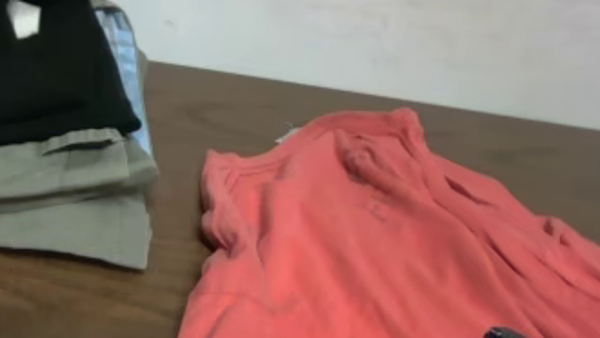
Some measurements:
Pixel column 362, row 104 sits 64.0 cm from the camera.
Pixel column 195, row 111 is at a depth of 52.5 cm.
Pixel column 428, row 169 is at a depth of 51.3 cm.
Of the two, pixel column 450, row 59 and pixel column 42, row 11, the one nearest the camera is pixel column 42, row 11.
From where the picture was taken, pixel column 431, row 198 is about 48.4 cm away.
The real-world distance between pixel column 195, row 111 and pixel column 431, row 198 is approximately 21.2 cm.
